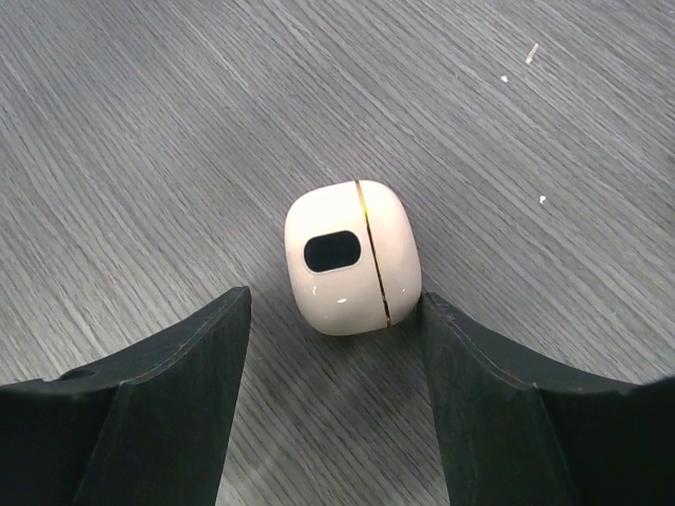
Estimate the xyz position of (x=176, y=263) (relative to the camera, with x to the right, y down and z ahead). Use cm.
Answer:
(-6.5, 0.4, 16.4)

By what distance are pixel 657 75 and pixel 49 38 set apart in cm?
27.4

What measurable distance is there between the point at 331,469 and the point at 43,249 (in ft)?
0.47

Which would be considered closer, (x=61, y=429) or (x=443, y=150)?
(x=61, y=429)

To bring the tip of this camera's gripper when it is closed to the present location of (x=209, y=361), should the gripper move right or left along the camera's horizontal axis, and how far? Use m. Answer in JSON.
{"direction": "left", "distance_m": 0.030}

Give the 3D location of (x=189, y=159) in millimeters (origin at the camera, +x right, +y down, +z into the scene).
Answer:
(-64, -39, 175)

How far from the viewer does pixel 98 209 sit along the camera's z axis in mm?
172

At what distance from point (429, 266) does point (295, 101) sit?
0.298 feet

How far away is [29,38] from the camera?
0.20 meters

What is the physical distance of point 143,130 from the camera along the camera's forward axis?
0.590 feet

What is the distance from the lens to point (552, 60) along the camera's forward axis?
0.573 feet

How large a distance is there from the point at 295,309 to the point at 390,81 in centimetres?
10.5

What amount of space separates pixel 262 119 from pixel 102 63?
0.08 metres

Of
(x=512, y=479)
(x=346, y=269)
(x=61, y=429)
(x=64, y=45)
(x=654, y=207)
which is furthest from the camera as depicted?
(x=64, y=45)

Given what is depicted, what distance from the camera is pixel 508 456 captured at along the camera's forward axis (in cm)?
7.0

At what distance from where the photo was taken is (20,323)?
0.531 ft

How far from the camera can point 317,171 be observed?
169mm

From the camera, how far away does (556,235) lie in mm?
156

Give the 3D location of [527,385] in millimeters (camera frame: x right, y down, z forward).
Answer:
(30, 21, 65)

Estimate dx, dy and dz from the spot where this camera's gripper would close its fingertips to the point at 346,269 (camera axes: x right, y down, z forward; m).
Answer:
(0.005, -0.013, -0.015)

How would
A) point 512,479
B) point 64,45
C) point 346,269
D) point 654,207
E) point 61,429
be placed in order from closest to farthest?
point 61,429
point 512,479
point 346,269
point 654,207
point 64,45

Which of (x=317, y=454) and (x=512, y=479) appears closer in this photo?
(x=512, y=479)

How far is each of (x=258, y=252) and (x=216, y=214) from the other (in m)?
0.02

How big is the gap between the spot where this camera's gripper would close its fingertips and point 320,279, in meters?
0.02

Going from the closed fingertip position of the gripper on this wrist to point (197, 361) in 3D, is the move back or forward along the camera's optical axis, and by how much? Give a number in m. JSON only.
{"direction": "back", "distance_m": 0.053}

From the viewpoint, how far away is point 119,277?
0.537 feet

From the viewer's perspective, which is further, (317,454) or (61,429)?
(317,454)
